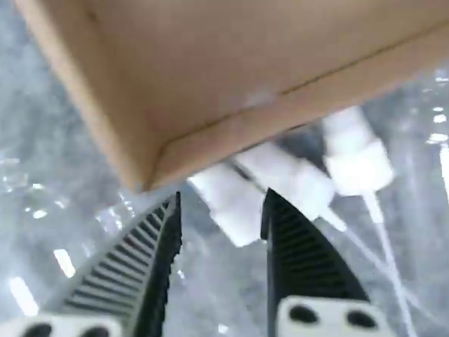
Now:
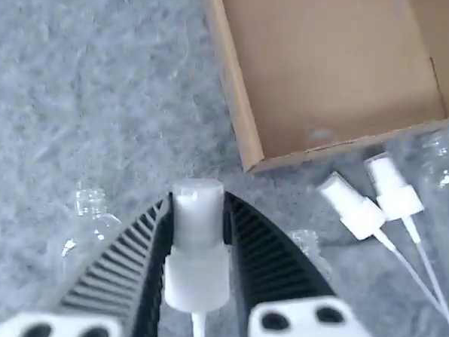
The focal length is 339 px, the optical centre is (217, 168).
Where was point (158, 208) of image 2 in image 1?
on the gripper
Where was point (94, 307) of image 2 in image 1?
on the gripper
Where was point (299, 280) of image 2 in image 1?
on the gripper
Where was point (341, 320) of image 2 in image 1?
on the gripper
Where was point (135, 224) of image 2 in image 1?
on the gripper
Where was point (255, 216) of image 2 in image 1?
on the gripper
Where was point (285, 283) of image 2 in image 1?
on the gripper
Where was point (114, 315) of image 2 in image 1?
on the gripper
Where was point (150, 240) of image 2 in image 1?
on the gripper
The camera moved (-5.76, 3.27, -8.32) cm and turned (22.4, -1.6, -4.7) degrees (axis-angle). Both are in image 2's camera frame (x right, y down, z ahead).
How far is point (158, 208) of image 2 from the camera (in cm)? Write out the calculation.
Same point in image 1: it moves with the camera, so can't triangulate
Depth by eye ~ 12.6 cm
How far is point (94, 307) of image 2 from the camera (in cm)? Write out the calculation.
Same point in image 1: it moves with the camera, so can't triangulate
Depth by eye ~ 8.1 cm
